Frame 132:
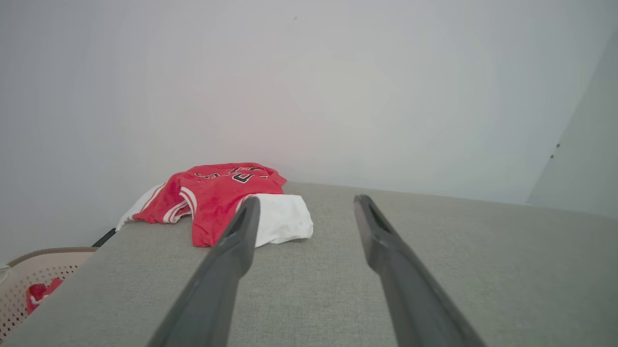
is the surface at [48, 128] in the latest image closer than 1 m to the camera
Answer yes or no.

Yes

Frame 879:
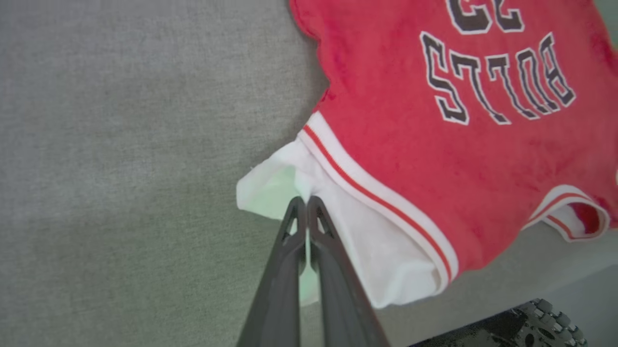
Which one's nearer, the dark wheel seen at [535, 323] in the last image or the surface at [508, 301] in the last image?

The surface at [508, 301] in the last image

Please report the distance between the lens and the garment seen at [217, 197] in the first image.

Roughly 0.383 m

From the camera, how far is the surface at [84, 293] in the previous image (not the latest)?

Roughly 0.251 m

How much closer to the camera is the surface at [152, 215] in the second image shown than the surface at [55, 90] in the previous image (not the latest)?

0.457 m

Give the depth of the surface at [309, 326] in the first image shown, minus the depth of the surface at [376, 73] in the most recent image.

0.073 m

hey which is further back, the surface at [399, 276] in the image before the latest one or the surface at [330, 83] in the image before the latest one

The surface at [330, 83] in the image before the latest one

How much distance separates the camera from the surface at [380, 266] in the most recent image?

Roughly 0.126 m

